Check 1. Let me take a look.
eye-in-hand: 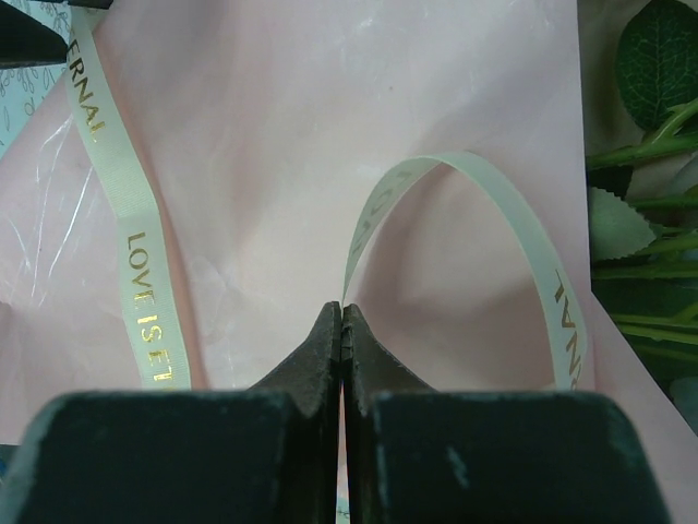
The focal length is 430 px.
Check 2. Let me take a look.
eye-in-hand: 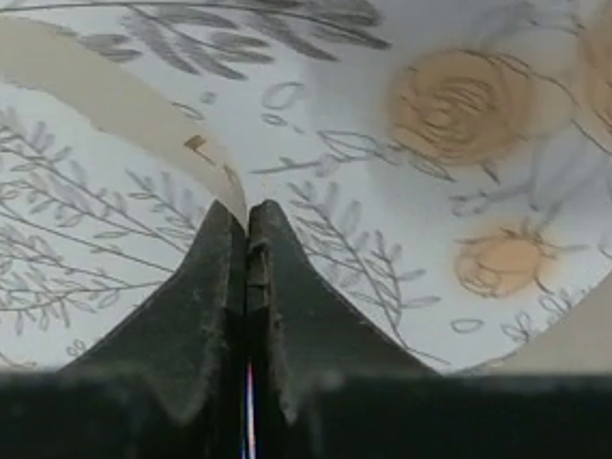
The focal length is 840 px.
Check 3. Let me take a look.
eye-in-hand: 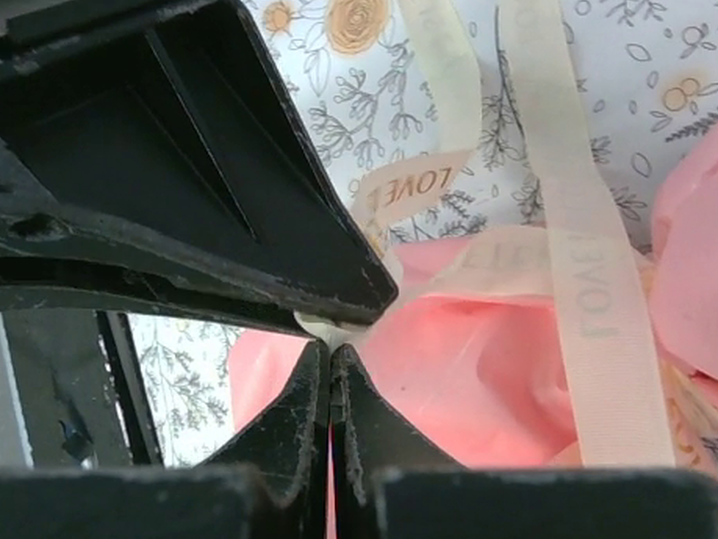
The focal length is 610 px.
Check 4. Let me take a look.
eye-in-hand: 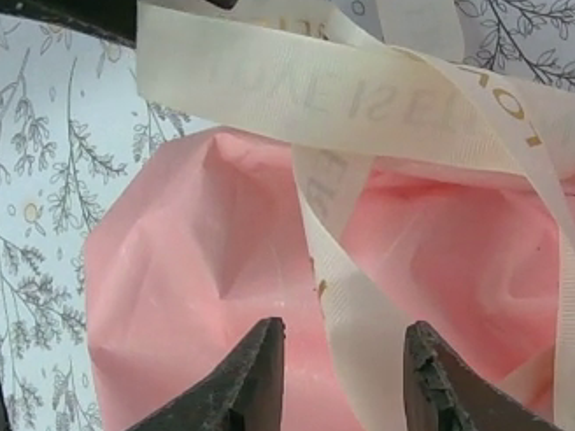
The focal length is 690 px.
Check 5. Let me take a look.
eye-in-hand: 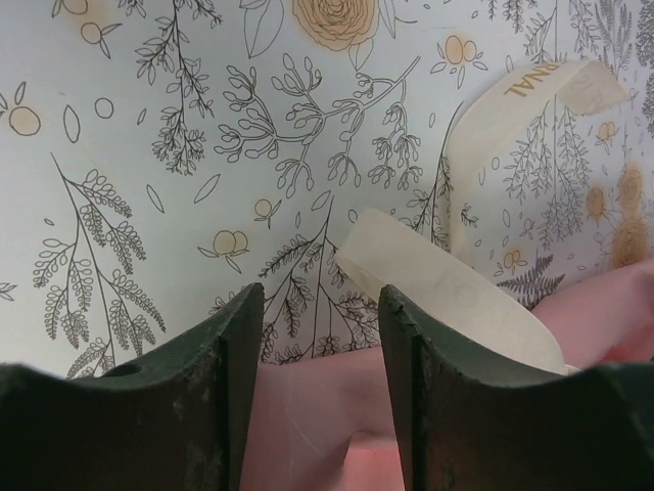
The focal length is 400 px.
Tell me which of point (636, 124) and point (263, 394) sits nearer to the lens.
point (263, 394)
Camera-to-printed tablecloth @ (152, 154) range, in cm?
14.0
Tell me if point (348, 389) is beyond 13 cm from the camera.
yes
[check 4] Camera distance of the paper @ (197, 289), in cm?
20.6
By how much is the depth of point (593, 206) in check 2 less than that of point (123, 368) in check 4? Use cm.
4.3
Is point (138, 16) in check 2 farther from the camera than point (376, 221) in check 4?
no
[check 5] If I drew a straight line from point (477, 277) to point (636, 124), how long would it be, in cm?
18.4
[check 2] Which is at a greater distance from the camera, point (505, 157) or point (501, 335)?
point (501, 335)
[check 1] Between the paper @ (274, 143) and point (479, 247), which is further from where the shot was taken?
paper @ (274, 143)
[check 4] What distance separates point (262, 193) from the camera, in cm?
20.6
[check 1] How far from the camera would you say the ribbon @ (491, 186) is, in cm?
12.3
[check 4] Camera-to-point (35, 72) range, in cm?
35.0
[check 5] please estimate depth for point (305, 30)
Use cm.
15.7
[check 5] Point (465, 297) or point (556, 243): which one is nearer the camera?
point (465, 297)
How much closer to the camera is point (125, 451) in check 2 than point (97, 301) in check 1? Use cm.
17.4
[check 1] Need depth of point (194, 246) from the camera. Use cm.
19.2
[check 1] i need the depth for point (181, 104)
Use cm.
18.4
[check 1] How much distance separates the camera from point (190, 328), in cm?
20.1
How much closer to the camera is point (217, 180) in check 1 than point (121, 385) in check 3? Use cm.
23.1
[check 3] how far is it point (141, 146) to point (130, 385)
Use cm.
32.4
